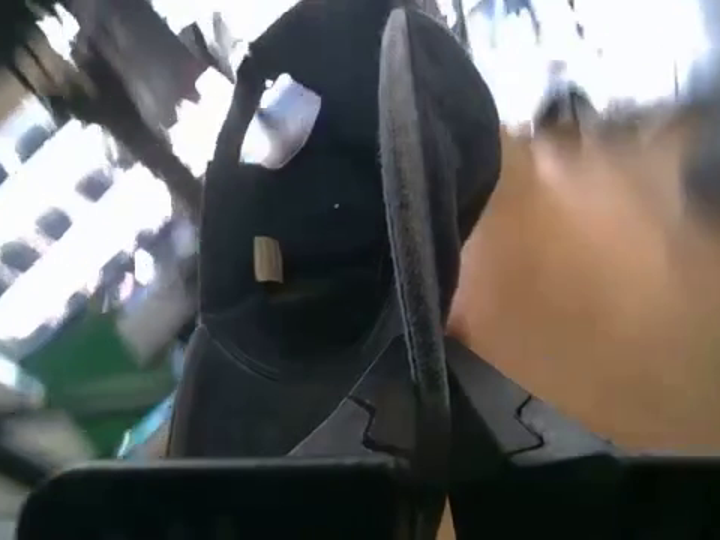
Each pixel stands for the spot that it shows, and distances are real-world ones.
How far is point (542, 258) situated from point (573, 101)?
291mm

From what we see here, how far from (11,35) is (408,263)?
59.2 cm

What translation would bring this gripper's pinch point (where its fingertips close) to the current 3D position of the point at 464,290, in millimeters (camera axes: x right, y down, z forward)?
(94, 2, 396)

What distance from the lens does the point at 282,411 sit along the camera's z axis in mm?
174

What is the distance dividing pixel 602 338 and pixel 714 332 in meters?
0.071

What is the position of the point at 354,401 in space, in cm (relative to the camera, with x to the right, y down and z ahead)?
(-0.1, 2.0, 7.3)

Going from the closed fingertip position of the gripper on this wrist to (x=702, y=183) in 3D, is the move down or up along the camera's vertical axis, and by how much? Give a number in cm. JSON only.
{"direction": "up", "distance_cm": 8.8}

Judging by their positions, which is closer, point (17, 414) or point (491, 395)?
point (491, 395)

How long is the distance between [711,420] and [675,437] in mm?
20

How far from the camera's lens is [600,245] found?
16.05 inches

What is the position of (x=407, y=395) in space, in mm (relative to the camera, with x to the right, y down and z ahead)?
(7, 19, 74)

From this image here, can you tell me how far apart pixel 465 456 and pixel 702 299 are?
1.026 feet

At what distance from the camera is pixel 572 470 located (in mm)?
45

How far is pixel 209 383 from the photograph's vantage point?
0.191m

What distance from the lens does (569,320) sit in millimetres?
374

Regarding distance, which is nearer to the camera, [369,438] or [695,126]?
[369,438]

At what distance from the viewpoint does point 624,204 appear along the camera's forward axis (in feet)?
1.383

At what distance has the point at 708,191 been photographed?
36.4 centimetres

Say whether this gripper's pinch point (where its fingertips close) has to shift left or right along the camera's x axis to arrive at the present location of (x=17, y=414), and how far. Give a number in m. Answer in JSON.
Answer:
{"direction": "left", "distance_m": 0.406}

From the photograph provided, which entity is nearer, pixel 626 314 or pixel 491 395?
pixel 491 395

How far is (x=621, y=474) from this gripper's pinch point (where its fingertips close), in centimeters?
7.3

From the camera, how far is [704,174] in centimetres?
37.9

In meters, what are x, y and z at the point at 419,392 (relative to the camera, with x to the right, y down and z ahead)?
(0.009, 0.019, 0.077)

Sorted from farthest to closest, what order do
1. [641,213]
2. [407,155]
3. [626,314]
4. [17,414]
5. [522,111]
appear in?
[522,111] > [17,414] > [641,213] > [626,314] > [407,155]

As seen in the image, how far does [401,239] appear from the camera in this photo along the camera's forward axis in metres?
0.090

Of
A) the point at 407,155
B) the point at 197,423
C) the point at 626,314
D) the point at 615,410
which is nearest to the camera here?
the point at 407,155

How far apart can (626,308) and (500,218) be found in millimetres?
231
